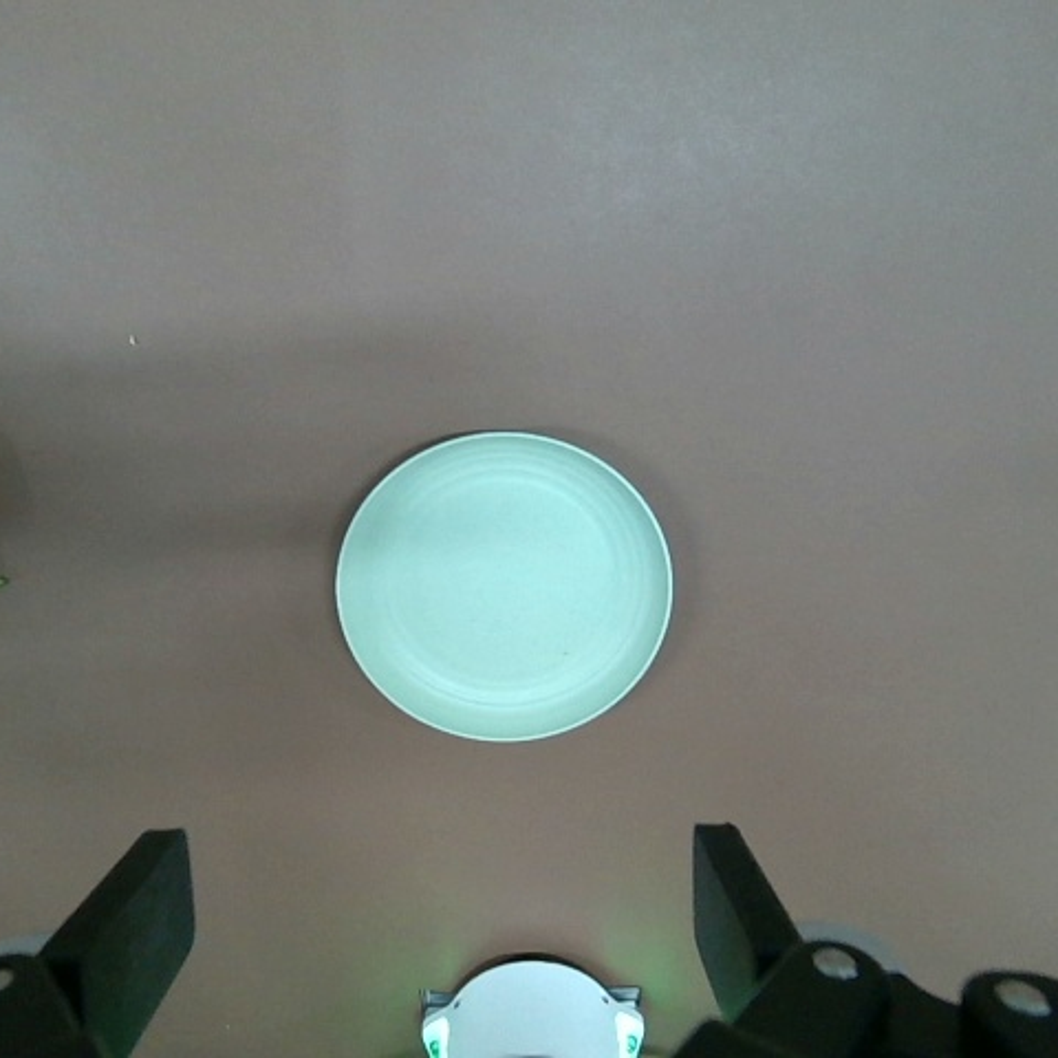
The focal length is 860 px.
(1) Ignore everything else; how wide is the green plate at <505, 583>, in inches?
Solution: 8.9 inches
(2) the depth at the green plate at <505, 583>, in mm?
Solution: 590 millimetres
